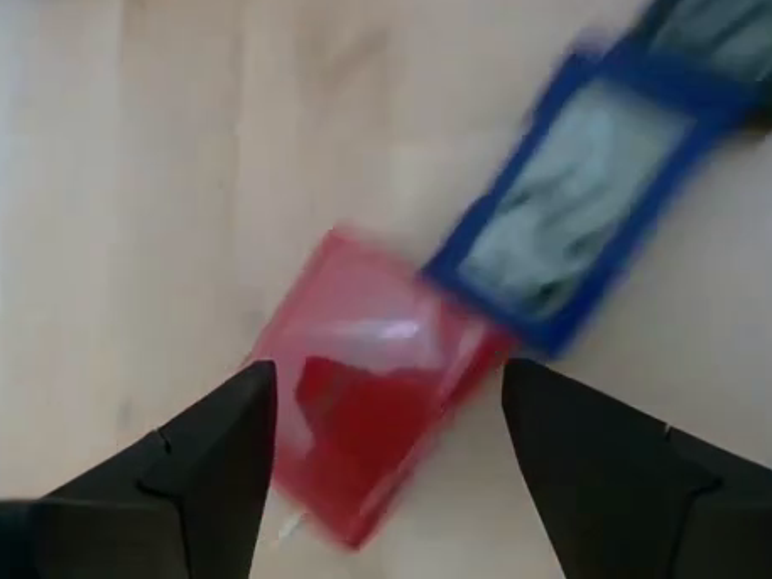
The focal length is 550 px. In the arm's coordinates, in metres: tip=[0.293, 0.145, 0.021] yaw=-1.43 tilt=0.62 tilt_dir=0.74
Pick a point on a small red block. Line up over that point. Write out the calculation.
Small red block: at (374, 394)
Spot straight below the gripper: (392, 378)
Gap right in the picture ≈ -0.005 m
Gap up in the picture ≈ -0.003 m
Picture right, in the arm's axes = (cos(yaw), sin(yaw)) = (cos(-1.43), sin(-1.43)) = (0.140, -0.990)
Picture up, in the arm's axes = (-sin(yaw), cos(yaw)) = (0.990, 0.140)
Move = gap right × picture right + gap up × picture up = -0.005 × (0.140, -0.990) + (-0.003) × (0.990, 0.140) = (-0.004, 0.005) m
New position = tip + move = (0.293, 0.145) + (-0.004, 0.005) = (0.289, 0.150) m
Length of the move = √((-0.004)² + 0.005²) = 0.006 m
Lined up before moving (within 0.02 m)? 0.006 < 0.02, so yes
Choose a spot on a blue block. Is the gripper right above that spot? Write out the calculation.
Blue block: at (578, 210)
Spot straight below the gripper: (392, 378)
Gap right in the picture ≈ 0.037 m
Gap up in the picture ≈ 0.035 m
Picture right, in the arm's axes = (cos(yaw), sin(yaw)) = (cos(-1.43), sin(-1.43)) = (0.140, -0.990)
Picture up, in the arm's axes = (-sin(yaw), cos(yaw)) = (0.990, 0.140)
Move = gap right × picture right + gap up × picture up = 0.037 × (0.140, -0.990) + 0.035 × (0.990, 0.140) = (0.040, -0.032) m
New position = tip + move = (0.293, 0.145) + (0.040, -0.032) = (0.333, 0.113) m
Length of the move = √(0.040² + (-0.032)²) = 0.051 m
Lined up (within 0.02 m)? 0.051 ≥ 0.02, so no
